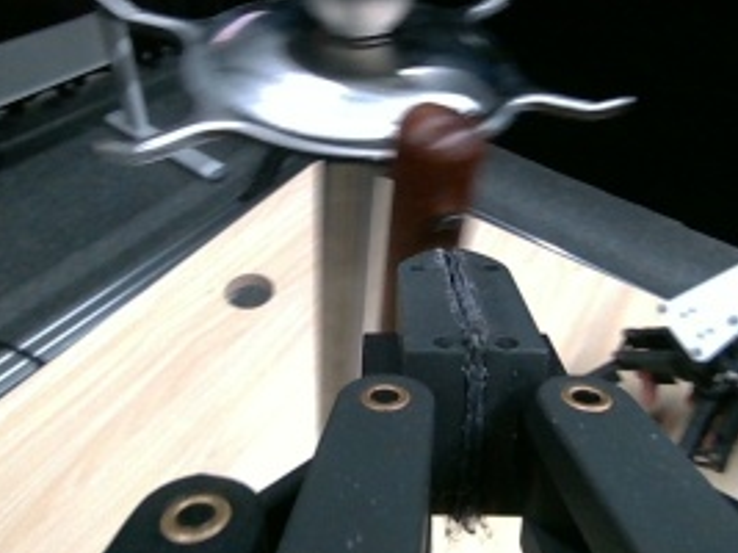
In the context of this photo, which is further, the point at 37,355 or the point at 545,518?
the point at 37,355

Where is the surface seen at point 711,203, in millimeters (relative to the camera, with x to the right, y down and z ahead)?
(836, -179, 1416)

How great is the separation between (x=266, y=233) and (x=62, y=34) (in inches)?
54.29

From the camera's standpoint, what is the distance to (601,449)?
0.062m

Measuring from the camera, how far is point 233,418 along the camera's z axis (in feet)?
1.717

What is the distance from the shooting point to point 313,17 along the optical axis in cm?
15.0

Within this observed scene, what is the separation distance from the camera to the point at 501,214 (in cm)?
167.6

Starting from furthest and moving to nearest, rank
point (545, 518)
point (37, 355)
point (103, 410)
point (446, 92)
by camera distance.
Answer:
point (37, 355) > point (103, 410) > point (446, 92) > point (545, 518)

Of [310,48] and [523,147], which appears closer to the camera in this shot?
[310,48]

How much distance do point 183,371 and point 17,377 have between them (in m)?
0.985

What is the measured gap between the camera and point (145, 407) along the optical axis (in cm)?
52.8

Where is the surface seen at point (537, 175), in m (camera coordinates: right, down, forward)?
(0.515, -0.308, 1.799)

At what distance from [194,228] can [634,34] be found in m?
1.214

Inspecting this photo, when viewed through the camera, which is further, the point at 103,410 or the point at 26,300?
the point at 26,300

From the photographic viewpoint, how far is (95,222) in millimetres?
1690

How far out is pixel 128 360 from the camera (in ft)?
1.839

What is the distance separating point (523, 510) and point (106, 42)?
1.979 m

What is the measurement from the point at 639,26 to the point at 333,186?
134.5 centimetres

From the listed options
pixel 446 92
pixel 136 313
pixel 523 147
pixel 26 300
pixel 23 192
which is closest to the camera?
pixel 446 92

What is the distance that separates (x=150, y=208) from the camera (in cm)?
173.9

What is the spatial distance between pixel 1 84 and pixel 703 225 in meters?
1.861

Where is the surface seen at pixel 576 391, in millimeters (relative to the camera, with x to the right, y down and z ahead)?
(26, 14, 73)

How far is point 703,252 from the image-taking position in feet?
5.208
